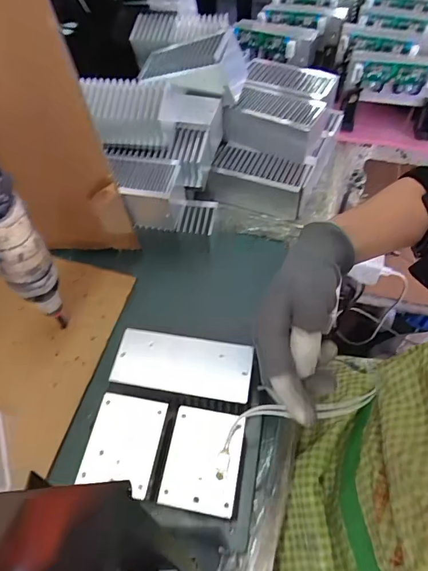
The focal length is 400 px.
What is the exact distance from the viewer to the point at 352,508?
0.409m

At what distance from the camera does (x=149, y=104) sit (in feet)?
1.456

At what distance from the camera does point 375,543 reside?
1.207 ft

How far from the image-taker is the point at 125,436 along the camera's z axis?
318 millimetres

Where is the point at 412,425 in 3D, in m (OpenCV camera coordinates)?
(0.163, 0.115, 0.328)

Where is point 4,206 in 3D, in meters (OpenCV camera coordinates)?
(-0.149, -0.056, 0.283)

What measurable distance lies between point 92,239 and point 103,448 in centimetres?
24.6

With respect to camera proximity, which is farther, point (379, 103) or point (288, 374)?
point (379, 103)

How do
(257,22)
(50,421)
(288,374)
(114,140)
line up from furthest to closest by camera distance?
(257,22) > (114,140) > (50,421) > (288,374)

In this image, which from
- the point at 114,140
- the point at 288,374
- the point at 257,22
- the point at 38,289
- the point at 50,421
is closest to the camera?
the point at 288,374

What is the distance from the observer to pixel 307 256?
32.7 cm

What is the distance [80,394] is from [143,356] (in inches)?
3.82

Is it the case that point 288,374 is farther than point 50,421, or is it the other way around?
point 50,421

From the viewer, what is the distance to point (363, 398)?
1.581 ft

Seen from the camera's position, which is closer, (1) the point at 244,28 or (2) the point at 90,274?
(2) the point at 90,274

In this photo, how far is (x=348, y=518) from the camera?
1.338 ft

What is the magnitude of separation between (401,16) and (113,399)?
2.244ft

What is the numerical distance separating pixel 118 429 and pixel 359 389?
12.13 inches

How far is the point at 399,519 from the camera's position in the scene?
0.964 ft

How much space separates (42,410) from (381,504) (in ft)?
1.064

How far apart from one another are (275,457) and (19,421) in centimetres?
24.5

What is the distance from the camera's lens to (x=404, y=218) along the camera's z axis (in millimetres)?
362

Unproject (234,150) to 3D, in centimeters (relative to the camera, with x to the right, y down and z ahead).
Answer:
(2.6, -17.3, 51.3)
